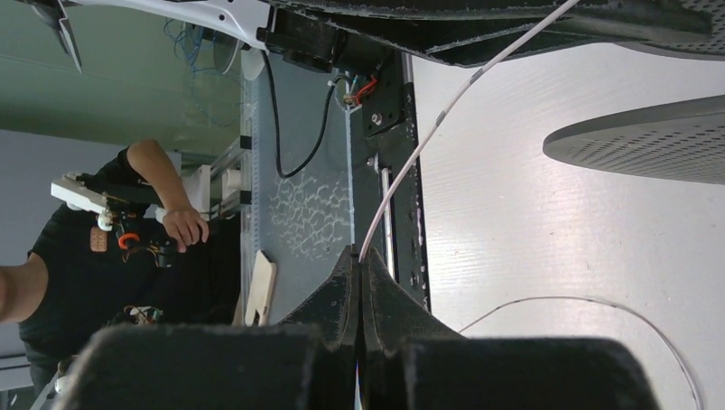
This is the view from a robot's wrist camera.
The spot at [267, 101] has a depth from the camera of 79.3 centimetres.
The spot at [696, 63] lies at roughly 22.7 centimetres from the camera.
The distance of the spot at [366, 186] from the spot at [63, 138] is about 194.5 centimetres.
The actual distance between the spot at [696, 63] and the spot at [339, 156] is close to 39.4 centimetres.
